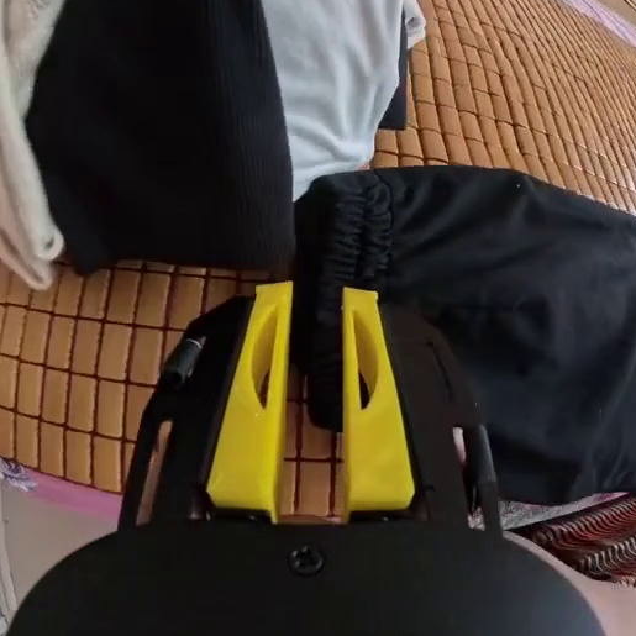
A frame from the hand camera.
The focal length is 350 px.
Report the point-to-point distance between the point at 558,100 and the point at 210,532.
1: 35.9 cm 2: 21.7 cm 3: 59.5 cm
3
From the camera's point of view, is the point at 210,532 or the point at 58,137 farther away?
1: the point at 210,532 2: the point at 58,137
2
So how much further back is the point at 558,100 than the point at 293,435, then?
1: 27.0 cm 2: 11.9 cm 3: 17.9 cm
2
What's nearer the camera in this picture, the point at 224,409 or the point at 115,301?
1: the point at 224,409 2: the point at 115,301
1
